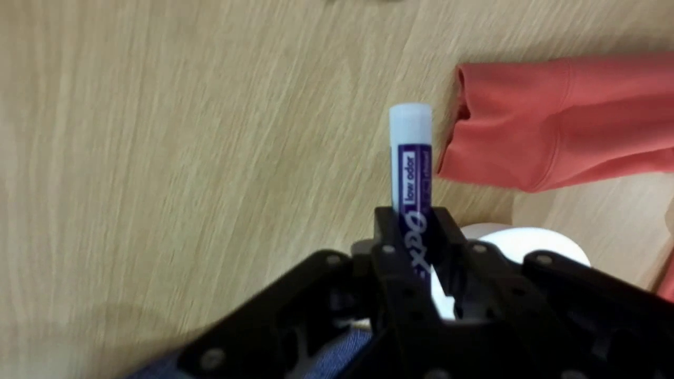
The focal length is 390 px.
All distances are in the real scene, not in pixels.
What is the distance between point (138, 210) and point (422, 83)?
22.2cm

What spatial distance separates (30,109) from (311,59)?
177 millimetres

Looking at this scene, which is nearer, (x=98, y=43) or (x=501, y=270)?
(x=501, y=270)

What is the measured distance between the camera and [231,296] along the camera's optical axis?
324 mm

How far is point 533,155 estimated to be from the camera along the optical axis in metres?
0.289

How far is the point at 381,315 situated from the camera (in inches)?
4.05

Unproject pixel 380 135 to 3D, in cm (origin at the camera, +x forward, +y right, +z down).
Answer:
(28.6, 3.0, -4.1)

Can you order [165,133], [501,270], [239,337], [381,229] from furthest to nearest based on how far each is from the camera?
[165,133] > [381,229] > [501,270] > [239,337]

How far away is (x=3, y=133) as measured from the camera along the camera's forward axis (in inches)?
9.53

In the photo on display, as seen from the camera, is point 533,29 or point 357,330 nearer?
point 533,29

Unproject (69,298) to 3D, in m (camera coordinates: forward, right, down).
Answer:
(0.298, -0.209, 0.083)

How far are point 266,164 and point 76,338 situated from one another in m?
0.215

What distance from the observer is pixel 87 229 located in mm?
277

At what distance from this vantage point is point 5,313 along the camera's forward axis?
0.293 m

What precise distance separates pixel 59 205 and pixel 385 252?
0.252 meters

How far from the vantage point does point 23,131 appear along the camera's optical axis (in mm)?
243

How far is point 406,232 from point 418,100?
15.0cm

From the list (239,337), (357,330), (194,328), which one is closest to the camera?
(239,337)

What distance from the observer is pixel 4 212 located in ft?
0.861

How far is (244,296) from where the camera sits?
12.85 inches

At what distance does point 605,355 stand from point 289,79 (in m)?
0.221

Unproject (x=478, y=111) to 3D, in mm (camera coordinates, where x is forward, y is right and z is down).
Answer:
(274, 98, -56)

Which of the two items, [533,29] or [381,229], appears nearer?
[381,229]
